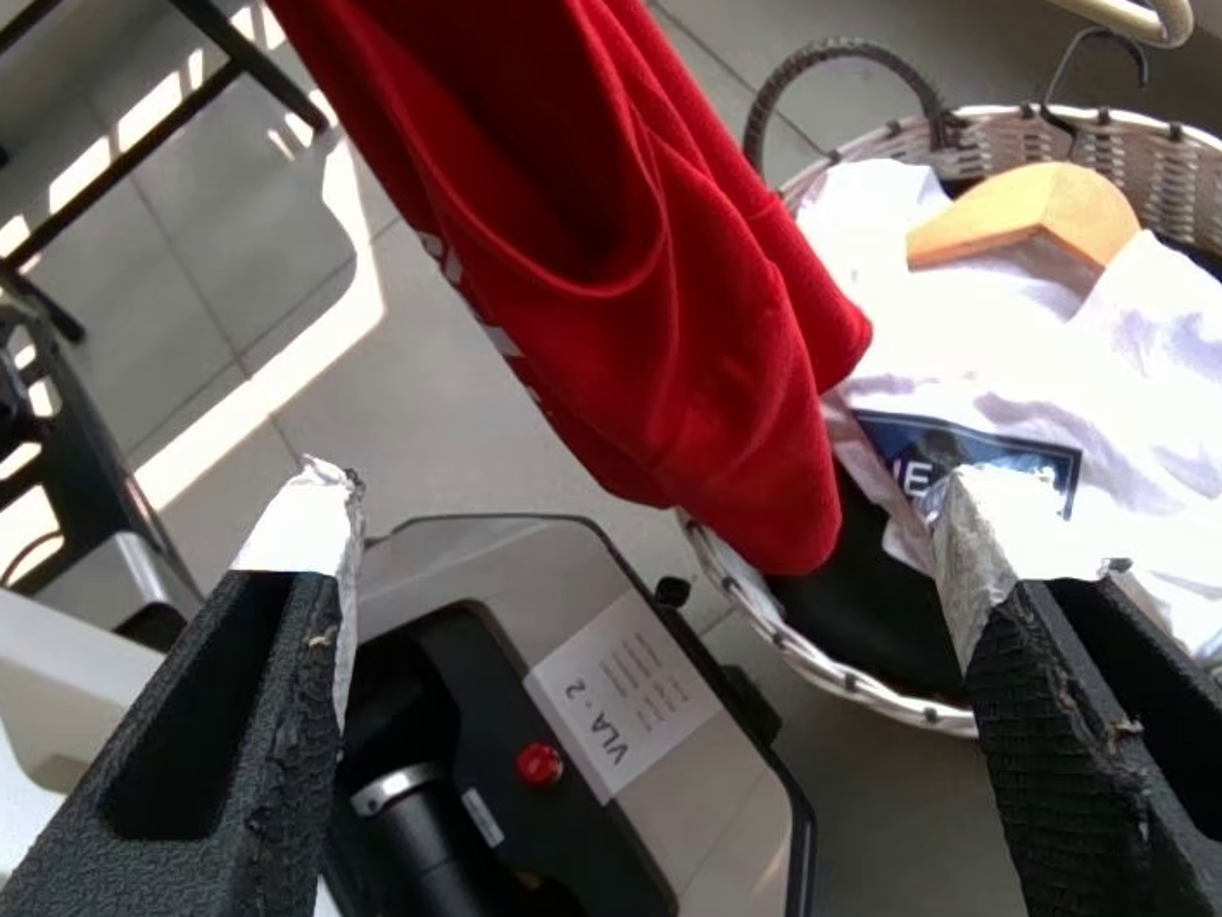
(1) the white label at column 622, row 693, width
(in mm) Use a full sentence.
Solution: Edge to edge, the white label at column 622, row 693 spans 97 mm.
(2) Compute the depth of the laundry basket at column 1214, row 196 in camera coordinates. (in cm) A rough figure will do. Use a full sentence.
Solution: From the lens, the laundry basket at column 1214, row 196 is about 61 cm away.
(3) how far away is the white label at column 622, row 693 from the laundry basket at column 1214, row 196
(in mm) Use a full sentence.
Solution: Measured in 3D, the distance from the laundry basket at column 1214, row 196 to the white label at column 622, row 693 is 443 mm.
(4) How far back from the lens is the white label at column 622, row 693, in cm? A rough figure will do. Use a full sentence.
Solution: The distance between the lens and the white label at column 622, row 693 is 72 cm.
